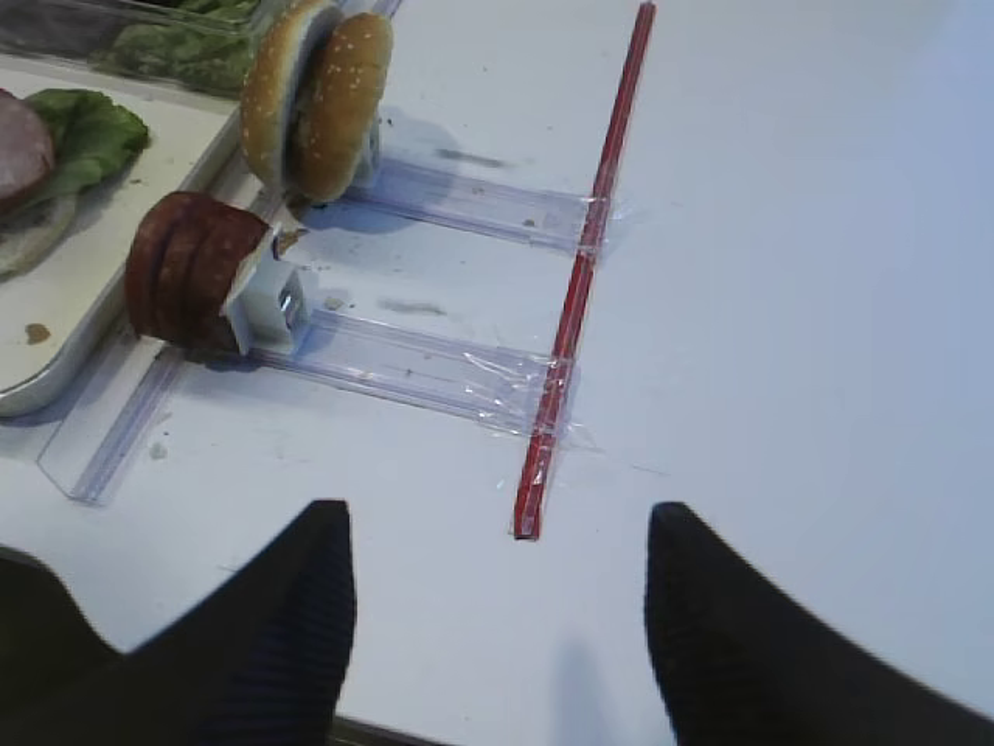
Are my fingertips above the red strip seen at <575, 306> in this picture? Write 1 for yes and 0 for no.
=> 0
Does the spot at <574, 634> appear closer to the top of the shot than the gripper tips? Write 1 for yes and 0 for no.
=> 0
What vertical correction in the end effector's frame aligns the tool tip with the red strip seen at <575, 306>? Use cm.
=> down: 4.2 cm
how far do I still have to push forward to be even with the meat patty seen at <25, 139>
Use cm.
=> 25.3 cm
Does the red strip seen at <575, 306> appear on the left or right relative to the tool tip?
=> right
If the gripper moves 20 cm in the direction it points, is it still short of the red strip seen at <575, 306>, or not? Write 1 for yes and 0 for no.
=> 1
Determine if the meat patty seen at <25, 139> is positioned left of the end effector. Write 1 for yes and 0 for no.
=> 1
